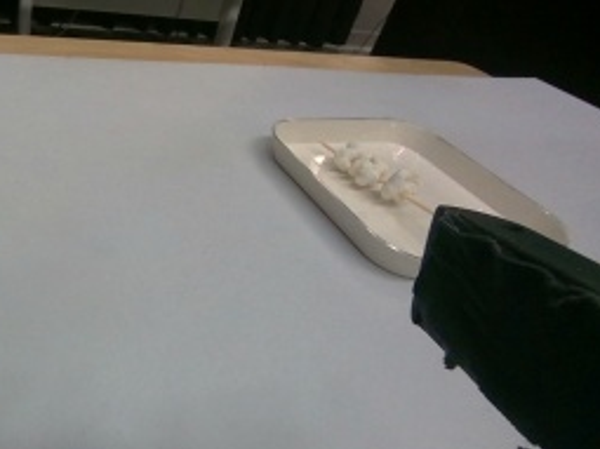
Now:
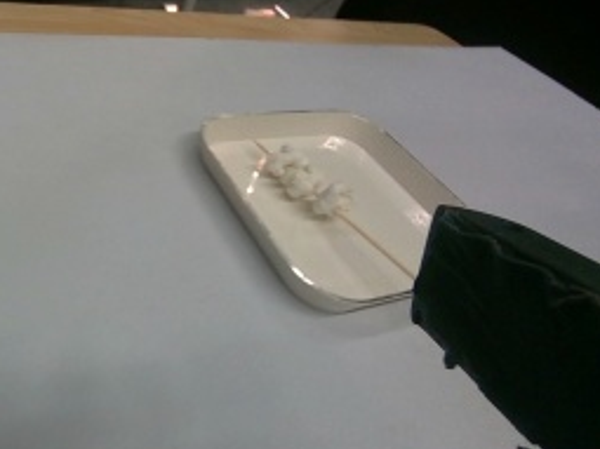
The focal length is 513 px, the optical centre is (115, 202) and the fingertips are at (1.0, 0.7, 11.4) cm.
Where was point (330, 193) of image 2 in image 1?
[397, 178]
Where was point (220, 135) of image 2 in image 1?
[289, 134]
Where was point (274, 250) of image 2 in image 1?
[353, 224]
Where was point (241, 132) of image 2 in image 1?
[307, 135]
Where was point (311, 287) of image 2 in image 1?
[395, 252]
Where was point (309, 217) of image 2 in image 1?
[378, 203]
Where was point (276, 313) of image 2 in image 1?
[358, 277]
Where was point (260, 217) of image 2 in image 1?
[337, 197]
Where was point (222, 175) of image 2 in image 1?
[297, 165]
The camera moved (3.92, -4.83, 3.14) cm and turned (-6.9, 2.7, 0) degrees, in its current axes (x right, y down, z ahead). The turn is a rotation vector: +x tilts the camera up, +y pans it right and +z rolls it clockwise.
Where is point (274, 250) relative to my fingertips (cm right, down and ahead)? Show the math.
Same point in image 1: (353, 224)
Lens distortion: small
Without the rotation = (353, 224) rotated by (6.9, -2.7, 0) degrees = (325, 162)
Shift in y = 162 − 250 = -88 px
Pixels from centre = 162 − 202 = -40 px
Depth = (focal length × move down − pixels from centre × move ahead) / shift = (513 × (-4.83) − (-40) × 3.14) / (-88) = (-2477.79 − (-125.6)) / (-88) = -2352.19 / (-88) = 26.7 cm
Right of the camera = (x − centre x) × depth / focal length = (274 − 115) × 26.7 / 513 = 8.3 cm
Down from the camera = (y − centre y) × depth / focal length = (250 − 202) × 26.7 / 513 = 2.5 cm
Offset = (right, down, depth) − fingertips = (8.3, 2.5, 26.7) − (1.0, 0.7, 11.4) = (7.3, 1.8, 15.3) cm
Between the fingers? no
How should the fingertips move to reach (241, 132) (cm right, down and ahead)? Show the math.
Same point in image 1: (307, 135)
Lens distortion: small
Without the rotation = (307, 135) rotated by (6.9, -2.7, 0) degrees = (284, 72)
Shift in y = 72 − 132 = -60 px
Pixels from centre = 72 − 202 = -130 px
Depth = (focal length × move down − pixels from centre × move ahead) / shift = (513 × (-4.83) − (-130) × 3.14) / (-60) = (-2477.79 − (-408.2)) / (-60) = -2069.59 / (-60) = 34.5 cm
Right of the camera = (x − centre x) × depth / focal length = (241 − 115) × 34.5 / 513 = 8.5 cm
Down from the camera = (y − centre y) × depth / focal length = (132 − 202) × 34.5 / 513 = -4.7 cm
Offset = (right, down, depth) − fingertips = (8.5, -4.7, 34.5) − (1.0, 0.7, 11.4) = (7.5, -5.4, 23.1) cm
Between the fingers? no
